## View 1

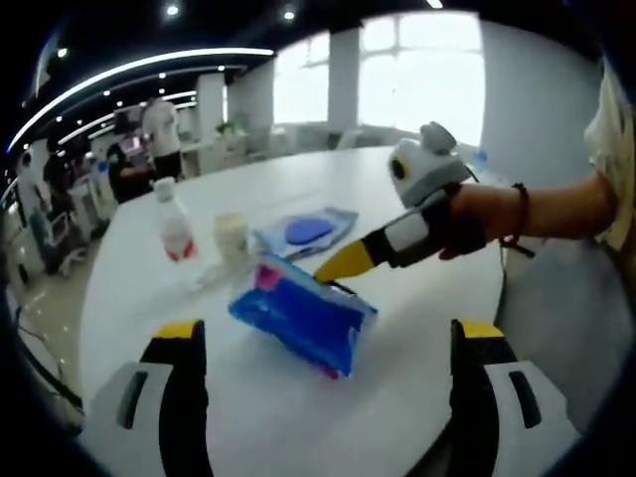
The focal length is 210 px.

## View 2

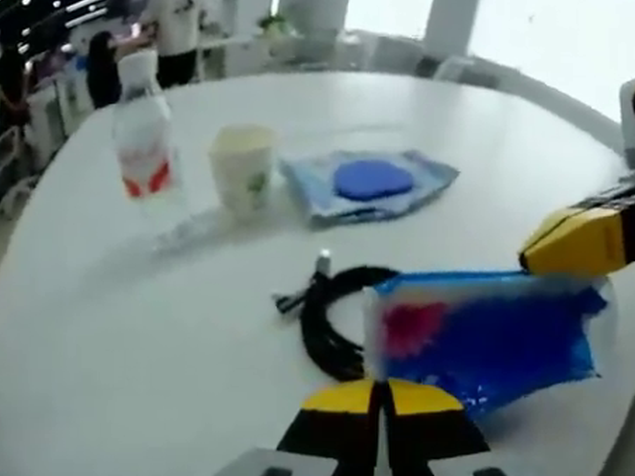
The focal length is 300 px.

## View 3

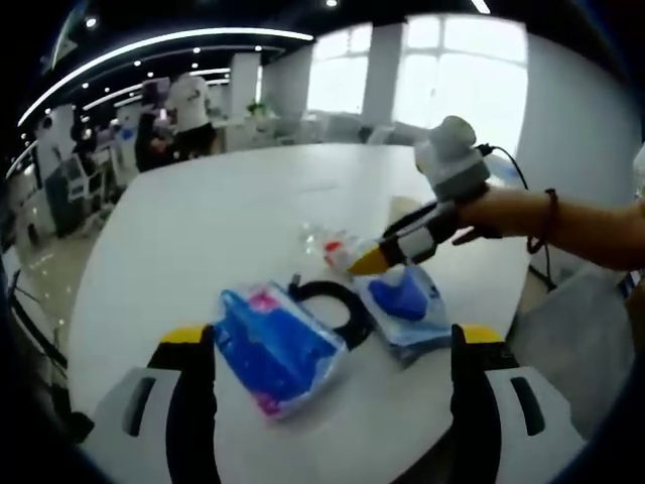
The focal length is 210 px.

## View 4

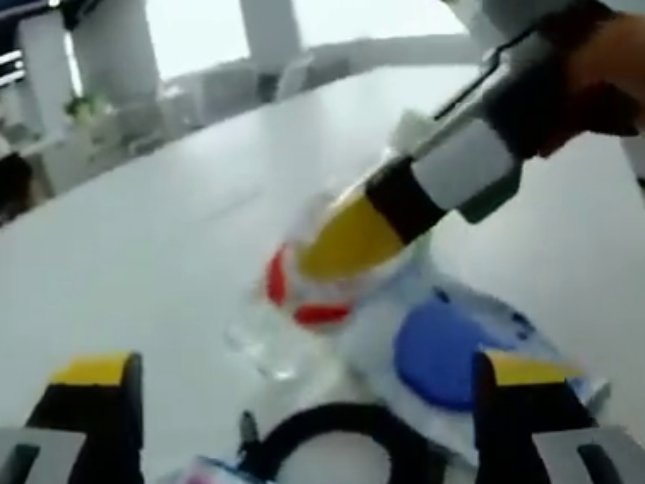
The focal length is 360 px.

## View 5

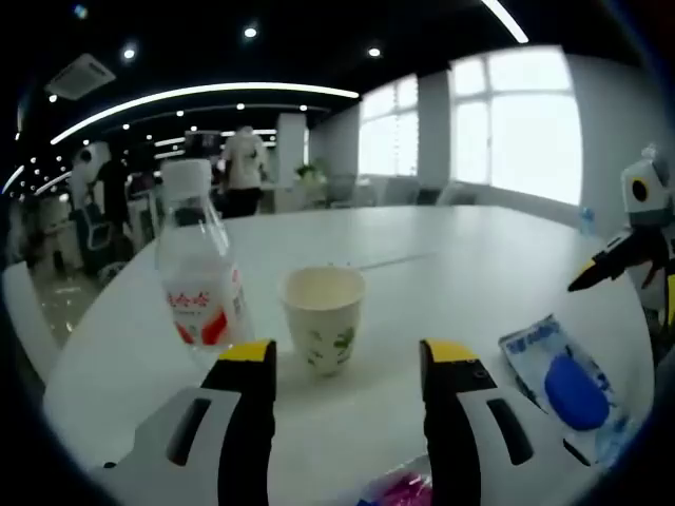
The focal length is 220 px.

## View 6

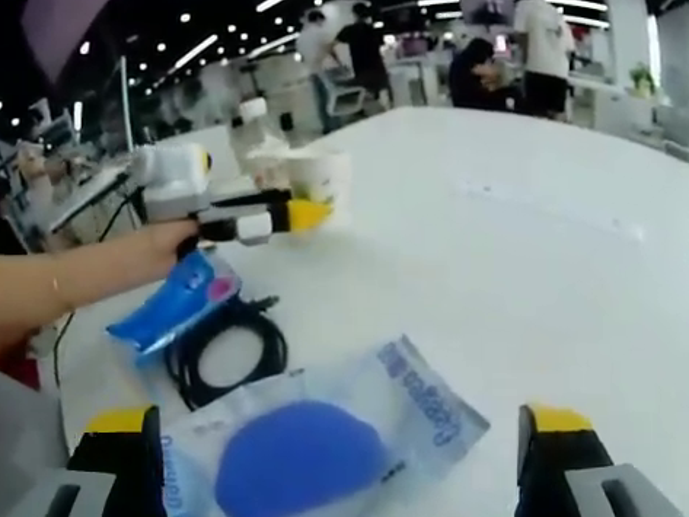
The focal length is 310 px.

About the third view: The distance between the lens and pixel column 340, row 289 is 28.5 centimetres.
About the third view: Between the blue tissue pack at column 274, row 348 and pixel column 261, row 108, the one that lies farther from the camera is pixel column 261, row 108.
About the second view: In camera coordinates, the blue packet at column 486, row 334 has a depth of 11.5 centimetres.
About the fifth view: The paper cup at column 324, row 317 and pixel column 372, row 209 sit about 93.8 centimetres from each other.
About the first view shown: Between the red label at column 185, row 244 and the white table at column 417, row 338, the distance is 33.4 centimetres.
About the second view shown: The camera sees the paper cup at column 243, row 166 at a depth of 25.2 centimetres.
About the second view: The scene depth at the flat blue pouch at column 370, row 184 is 34.2 centimetres.
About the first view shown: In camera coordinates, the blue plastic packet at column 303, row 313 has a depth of 16.1 centimetres.
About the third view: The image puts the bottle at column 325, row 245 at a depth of 30.9 centimetres.
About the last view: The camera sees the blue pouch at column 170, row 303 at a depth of 26.0 centimetres.
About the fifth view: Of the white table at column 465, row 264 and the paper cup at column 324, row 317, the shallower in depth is the paper cup.
